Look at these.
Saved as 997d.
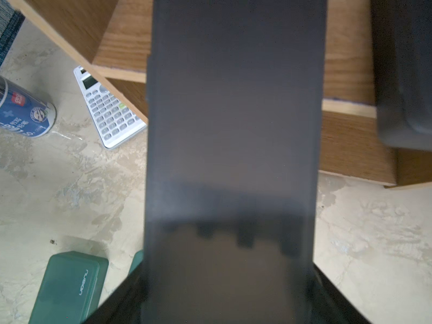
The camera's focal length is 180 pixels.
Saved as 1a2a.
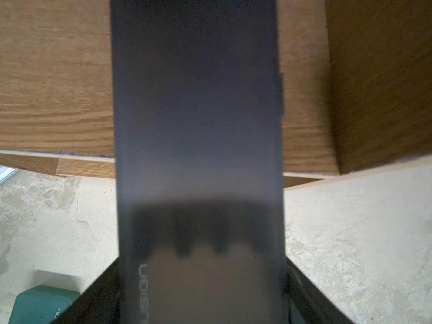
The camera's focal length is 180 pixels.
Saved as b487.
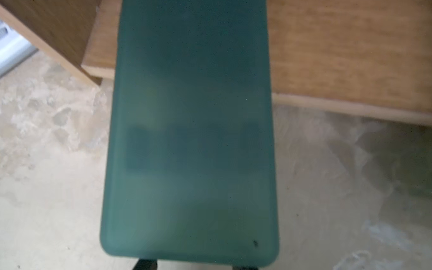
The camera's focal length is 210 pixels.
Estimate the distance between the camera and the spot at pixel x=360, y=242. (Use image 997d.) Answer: Looks like 0.228 meters.
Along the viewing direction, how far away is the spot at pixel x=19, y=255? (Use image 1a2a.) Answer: About 0.246 meters from the camera.
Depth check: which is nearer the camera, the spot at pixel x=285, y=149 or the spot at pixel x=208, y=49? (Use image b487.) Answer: That's the spot at pixel x=208, y=49.
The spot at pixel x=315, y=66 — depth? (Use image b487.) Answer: It's roughly 0.119 meters from the lens.
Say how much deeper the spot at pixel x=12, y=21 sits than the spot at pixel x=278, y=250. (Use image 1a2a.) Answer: Just about 0.051 meters.
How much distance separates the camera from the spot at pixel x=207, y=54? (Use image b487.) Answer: I'd estimate 0.100 meters.
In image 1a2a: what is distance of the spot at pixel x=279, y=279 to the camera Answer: 0.076 meters, roughly.
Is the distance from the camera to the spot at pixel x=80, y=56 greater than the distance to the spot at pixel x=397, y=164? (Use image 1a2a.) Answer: Yep.
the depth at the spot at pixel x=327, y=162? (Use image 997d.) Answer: It's about 0.237 meters away.
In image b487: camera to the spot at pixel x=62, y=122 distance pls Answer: Roughly 0.148 meters from the viewpoint.
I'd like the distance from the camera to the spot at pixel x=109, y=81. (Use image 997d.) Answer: That's 0.147 meters.
